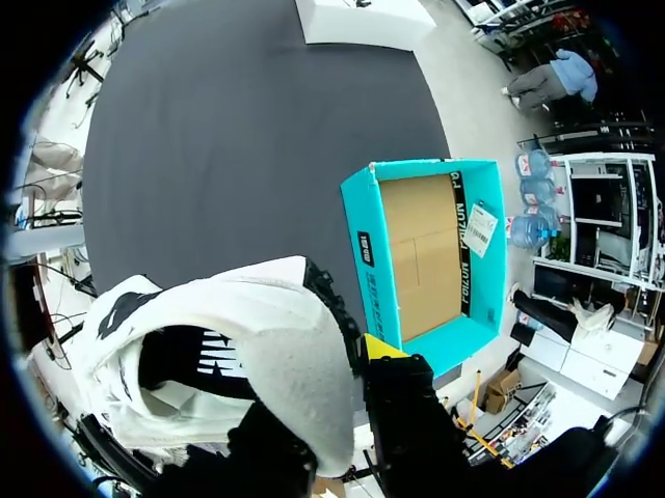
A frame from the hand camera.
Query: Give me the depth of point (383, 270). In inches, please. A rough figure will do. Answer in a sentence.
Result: Point (383, 270) lies at roughly 12 in from the camera.
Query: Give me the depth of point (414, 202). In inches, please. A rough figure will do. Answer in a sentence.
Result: Point (414, 202) lies at roughly 18 in from the camera.
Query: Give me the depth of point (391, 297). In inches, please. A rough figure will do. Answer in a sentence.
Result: Point (391, 297) lies at roughly 12 in from the camera.
